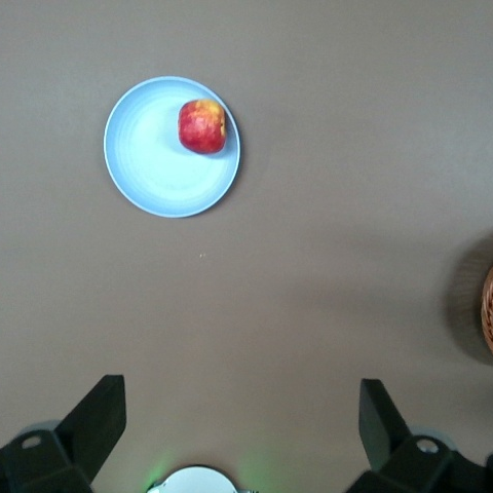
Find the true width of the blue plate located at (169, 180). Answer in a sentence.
To fit around the blue plate located at (169, 180), the fingers should spread 20.0 cm.
